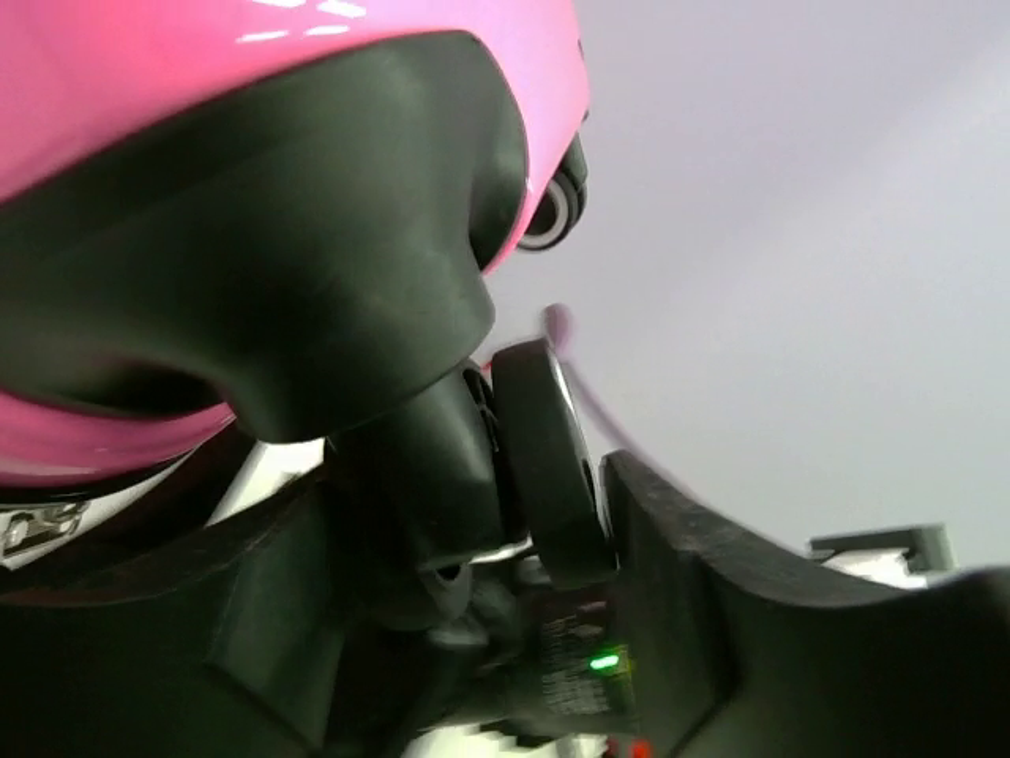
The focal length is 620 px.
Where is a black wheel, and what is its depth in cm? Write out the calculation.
Location: (538, 425)
Opposite edges: (512, 476), (586, 454)
Size in pixels = √((586 − 512)² + (476 − 454)²) = 77 px
True size ≈ 1.6 cm
Distance = focal length × true size ÷ size in pixels = 620 × 1.6 ÷ 77 = 12.9 cm
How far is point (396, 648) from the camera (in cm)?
14.9
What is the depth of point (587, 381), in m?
0.773
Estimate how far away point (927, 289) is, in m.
0.663
